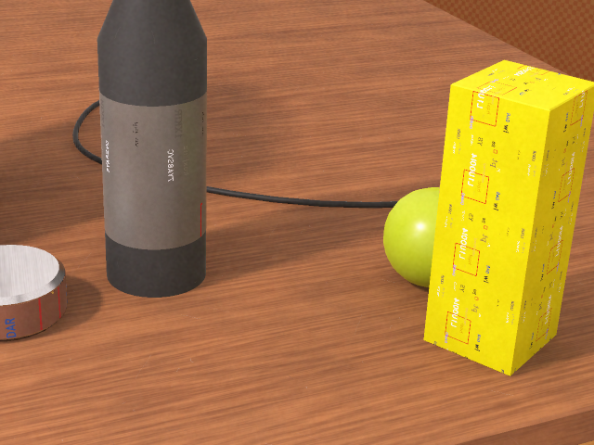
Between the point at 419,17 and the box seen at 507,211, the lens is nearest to the box seen at 507,211.
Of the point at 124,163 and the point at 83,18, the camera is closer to the point at 124,163.
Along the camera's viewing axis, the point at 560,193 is 71.3cm out.
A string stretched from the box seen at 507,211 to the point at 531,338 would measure 10.4cm.
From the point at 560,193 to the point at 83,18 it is 92.0cm.
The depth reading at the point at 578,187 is 73.8cm.
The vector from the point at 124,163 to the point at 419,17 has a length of 85.8cm.
